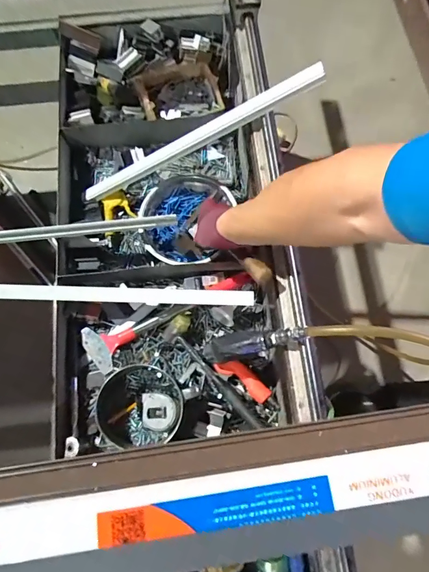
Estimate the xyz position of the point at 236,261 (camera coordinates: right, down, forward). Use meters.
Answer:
(0.045, -0.049, 0.737)

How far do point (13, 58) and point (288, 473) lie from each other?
1.193m

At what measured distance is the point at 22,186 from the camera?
1467mm

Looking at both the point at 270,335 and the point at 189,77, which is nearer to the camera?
the point at 270,335

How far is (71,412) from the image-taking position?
696 mm

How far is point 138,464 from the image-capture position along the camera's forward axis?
0.307 meters

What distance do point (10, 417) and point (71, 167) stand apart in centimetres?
87.4

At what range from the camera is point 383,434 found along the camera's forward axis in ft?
1.021

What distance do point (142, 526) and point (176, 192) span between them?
2.239ft

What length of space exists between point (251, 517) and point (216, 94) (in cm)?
85.3

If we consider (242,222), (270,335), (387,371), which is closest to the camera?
(242,222)

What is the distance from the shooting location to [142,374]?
0.705 metres

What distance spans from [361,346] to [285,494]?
1073 mm

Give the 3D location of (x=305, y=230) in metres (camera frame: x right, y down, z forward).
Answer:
(0.105, -0.064, 0.427)

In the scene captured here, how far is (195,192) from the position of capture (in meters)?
0.813

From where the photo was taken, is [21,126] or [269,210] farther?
[21,126]

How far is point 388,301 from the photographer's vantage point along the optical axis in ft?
4.185

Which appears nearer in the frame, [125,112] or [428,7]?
[428,7]

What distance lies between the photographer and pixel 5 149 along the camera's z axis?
63.43 inches

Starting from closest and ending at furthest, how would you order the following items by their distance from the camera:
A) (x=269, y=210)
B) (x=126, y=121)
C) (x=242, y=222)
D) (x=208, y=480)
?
(x=208, y=480)
(x=269, y=210)
(x=242, y=222)
(x=126, y=121)

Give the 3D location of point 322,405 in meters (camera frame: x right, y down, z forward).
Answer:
(0.159, 0.175, 0.542)

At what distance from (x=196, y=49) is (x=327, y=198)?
746 mm

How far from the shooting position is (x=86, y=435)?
69.0cm
